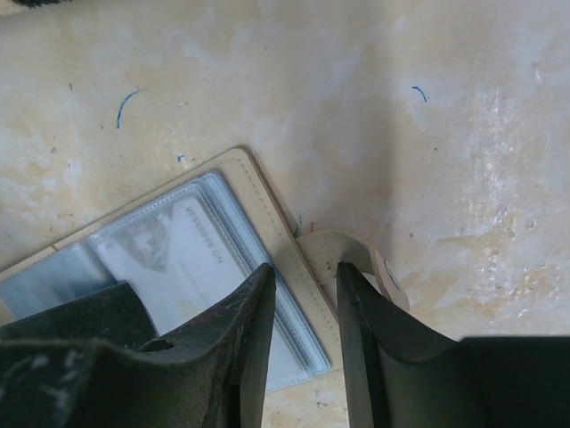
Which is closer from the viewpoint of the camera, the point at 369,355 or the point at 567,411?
the point at 567,411

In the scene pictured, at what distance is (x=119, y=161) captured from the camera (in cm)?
16.0

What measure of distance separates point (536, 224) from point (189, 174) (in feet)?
0.423

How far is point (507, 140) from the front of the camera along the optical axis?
120 mm

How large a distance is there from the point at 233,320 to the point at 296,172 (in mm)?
68

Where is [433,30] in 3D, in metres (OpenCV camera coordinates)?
(0.046, -0.057, 0.115)

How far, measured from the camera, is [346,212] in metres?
0.143

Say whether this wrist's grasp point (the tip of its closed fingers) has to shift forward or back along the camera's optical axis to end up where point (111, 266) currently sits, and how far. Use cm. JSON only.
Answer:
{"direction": "forward", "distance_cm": 2.2}

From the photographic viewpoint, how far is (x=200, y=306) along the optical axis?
6.56 inches

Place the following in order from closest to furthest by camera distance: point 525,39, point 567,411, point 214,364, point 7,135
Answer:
point 567,411 → point 214,364 → point 525,39 → point 7,135

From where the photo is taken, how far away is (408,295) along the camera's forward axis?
147mm

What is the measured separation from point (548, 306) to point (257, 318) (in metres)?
0.109

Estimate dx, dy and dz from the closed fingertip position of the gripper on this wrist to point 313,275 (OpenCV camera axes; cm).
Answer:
(0.3, 0.4, 0.6)

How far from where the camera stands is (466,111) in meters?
0.120

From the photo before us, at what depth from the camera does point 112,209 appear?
16.9cm

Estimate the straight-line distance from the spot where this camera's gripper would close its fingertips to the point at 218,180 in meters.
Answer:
0.048

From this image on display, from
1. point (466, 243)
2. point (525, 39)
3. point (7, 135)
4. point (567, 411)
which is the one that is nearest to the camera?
point (567, 411)

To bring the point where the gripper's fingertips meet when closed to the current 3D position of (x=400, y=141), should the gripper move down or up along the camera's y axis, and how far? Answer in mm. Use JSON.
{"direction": "up", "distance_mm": 46}

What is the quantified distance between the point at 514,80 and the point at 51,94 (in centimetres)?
16.8

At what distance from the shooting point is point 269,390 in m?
0.182

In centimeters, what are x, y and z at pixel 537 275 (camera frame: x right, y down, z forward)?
(9.2, 2.3, 13.2)

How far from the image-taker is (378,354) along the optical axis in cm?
6.9

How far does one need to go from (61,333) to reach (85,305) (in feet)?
0.057

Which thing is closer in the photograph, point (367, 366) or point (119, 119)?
point (367, 366)

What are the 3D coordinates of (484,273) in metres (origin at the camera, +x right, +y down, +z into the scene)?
(0.074, 0.022, 0.136)

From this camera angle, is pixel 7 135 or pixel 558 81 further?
pixel 7 135

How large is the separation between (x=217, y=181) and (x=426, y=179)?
3.05 inches
